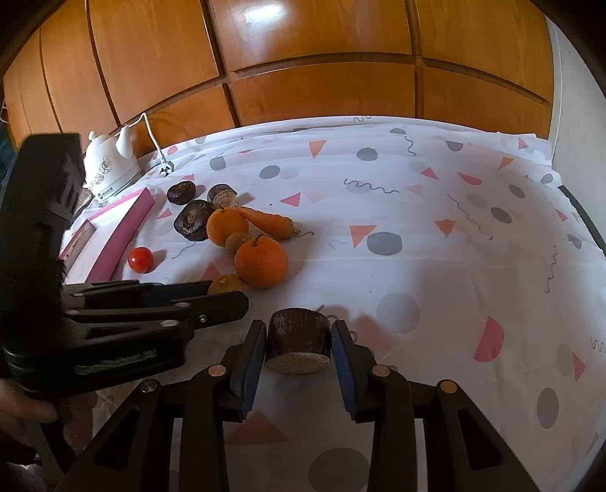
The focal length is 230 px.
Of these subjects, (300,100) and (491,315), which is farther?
(300,100)

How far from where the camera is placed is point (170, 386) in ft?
0.228

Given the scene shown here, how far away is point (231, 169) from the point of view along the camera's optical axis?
34.0cm

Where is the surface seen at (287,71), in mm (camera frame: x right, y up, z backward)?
(-20, 378, -341)

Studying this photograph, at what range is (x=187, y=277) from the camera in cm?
19.8

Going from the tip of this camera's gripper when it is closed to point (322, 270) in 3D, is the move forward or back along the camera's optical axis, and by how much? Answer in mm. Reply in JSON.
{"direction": "forward", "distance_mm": 51}

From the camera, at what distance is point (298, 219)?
9.10 inches

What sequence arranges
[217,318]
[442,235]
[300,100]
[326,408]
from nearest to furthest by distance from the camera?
[326,408], [217,318], [442,235], [300,100]

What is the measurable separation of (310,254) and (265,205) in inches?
3.97

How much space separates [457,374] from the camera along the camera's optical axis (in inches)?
4.14

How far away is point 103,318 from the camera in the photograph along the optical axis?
0.075 meters

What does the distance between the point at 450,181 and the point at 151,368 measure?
338mm

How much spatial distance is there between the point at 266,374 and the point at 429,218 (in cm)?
20.1

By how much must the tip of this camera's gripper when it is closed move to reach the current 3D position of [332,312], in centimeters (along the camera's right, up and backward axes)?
(2.2, 0.4, -2.5)

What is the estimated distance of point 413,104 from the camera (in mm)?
338

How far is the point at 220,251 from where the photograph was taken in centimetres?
21.6

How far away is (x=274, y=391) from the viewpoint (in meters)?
0.120

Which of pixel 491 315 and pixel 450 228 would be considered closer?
pixel 491 315

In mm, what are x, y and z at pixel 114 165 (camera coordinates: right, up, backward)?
(-436, 233, -389)

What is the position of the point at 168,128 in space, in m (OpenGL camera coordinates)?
(-0.333, 0.348, -0.458)

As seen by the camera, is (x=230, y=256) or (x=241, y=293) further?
(x=230, y=256)

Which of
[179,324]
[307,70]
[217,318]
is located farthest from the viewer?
[307,70]

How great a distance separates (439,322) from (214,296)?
0.146m

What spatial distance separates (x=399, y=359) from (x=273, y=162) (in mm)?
310

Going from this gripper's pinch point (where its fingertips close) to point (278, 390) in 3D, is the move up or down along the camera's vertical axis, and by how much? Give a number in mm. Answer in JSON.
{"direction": "down", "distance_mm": 36}

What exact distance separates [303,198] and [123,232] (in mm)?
237

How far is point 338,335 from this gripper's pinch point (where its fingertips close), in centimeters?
2.9
